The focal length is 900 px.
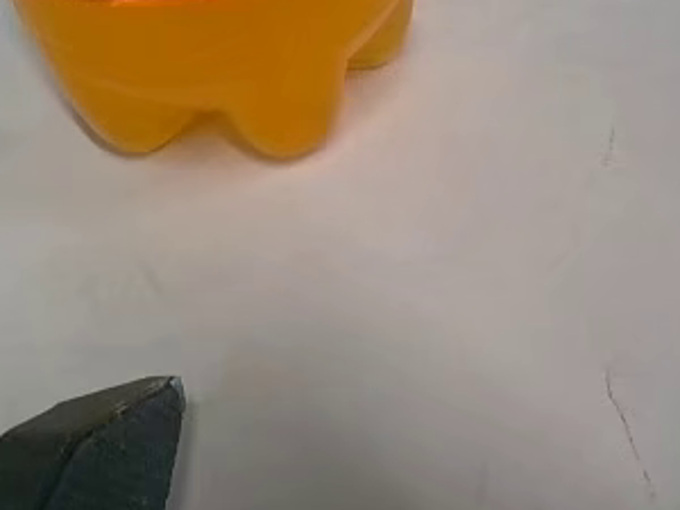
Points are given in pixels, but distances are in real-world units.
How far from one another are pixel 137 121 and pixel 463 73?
5.0 centimetres

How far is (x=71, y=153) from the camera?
141 millimetres

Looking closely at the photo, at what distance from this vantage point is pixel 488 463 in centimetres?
9.8

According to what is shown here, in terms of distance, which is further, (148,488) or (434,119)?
(434,119)

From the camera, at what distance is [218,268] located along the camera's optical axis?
0.405 feet

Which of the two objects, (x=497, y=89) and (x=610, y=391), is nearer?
(x=610, y=391)

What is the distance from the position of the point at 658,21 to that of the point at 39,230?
0.330ft

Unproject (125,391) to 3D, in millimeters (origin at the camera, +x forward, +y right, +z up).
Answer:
(90, -21, -14)

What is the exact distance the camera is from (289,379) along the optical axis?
4.30 inches

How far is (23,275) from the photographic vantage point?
0.13m

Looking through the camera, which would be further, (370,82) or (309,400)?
(370,82)

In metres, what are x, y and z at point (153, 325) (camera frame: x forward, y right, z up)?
(0.118, -0.024, -0.009)

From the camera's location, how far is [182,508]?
0.10 m

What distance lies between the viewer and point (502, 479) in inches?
3.81

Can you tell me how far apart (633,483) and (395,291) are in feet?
0.13

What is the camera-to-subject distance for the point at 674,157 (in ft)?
0.41

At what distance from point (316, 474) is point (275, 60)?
5.5 cm

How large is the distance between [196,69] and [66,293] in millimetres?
35

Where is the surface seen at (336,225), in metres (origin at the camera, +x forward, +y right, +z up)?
(0.125, 0.000, 0.004)

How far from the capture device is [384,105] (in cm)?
14.0

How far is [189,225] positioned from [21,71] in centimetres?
4.7
